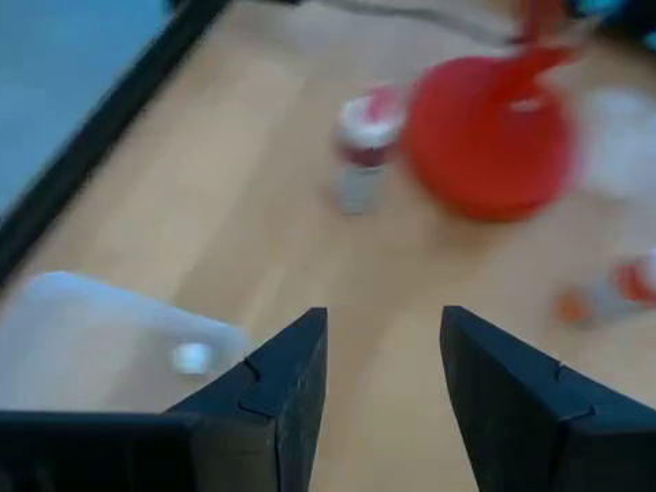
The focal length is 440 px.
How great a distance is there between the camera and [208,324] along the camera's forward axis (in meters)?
0.293

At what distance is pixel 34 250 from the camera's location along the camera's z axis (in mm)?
299

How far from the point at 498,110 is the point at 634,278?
163mm

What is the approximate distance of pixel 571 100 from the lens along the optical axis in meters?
0.399

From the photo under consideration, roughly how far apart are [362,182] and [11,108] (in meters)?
0.993

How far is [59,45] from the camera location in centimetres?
102.8

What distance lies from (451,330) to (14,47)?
1277mm

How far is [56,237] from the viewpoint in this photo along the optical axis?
11.96 inches

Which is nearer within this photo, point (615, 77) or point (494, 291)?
point (494, 291)

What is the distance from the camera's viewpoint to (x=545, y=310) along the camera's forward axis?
1.053 ft

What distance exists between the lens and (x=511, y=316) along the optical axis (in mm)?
317

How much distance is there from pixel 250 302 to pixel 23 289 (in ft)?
0.483

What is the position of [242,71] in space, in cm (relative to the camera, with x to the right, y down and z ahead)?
(-7.1, -14.6, 37.2)

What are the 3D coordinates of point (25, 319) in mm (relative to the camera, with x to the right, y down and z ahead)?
(-194, 47, 282)

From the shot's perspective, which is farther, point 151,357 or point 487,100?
point 487,100

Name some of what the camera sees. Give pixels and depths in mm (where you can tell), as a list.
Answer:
- lamp (489, 144): 339 mm
- clear box (70, 340)

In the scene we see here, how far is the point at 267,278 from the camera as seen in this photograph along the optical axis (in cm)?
30.9

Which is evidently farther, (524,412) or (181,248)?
(181,248)
